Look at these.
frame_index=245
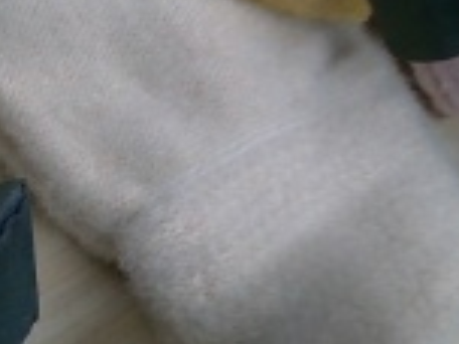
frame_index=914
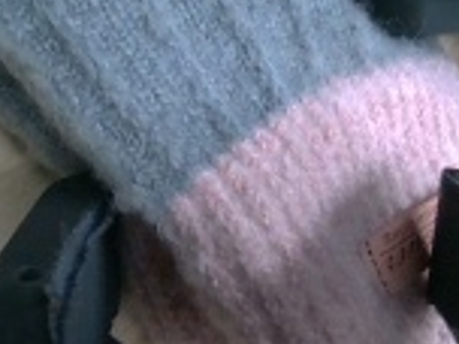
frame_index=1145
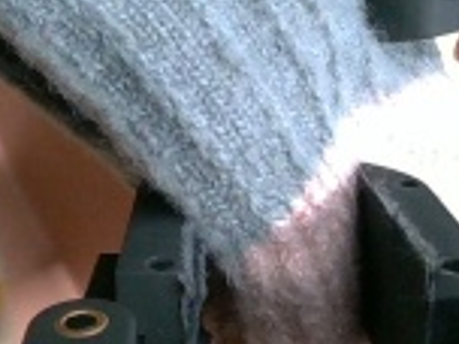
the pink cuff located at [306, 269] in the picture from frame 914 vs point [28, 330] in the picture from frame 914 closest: point [28, 330] in the picture from frame 914
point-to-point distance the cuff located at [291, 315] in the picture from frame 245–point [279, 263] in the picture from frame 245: 0.9 cm
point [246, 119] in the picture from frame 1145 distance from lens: 8.6 cm
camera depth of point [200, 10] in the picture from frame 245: 12.6 cm
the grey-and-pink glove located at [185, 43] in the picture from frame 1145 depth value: 8.4 cm
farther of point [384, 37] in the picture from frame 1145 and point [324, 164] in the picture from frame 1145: point [384, 37] in the picture from frame 1145
